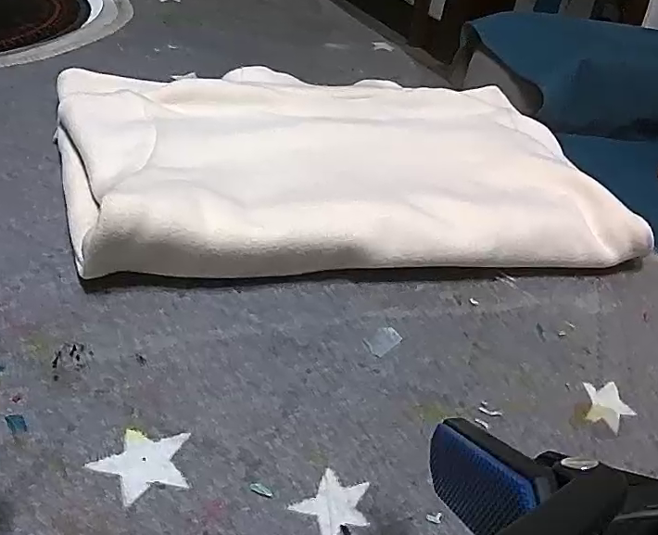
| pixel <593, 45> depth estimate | 124.3 cm |
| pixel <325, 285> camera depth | 26.8 cm |
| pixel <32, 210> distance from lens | 26.5 cm |
